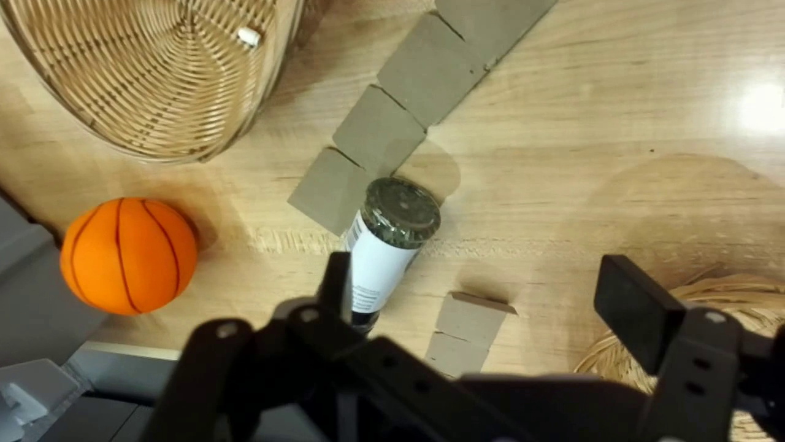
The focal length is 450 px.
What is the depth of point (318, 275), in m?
0.36
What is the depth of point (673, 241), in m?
0.26
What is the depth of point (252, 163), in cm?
31.8
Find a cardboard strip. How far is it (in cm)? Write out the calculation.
Location: (380, 134)
Edge pixels: (350, 111), (406, 158)
Span in pixels = sqrt((406 - 350)^2 + (158 - 111)^2) = 73 px
Physical span: about 4.4 cm
Depth = focal length * physical span / span in pixels = 450 * 4.4 / 73 = 27.1 cm
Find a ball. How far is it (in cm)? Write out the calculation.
Location: (129, 244)
Edge pixels: (128, 197), (128, 314)
Span in pixels = 314 - 197 = 117 px
Physical span: about 8.3 cm
Depth = focal length * physical span / span in pixels = 450 * 8.3 / 117 = 31.9 cm
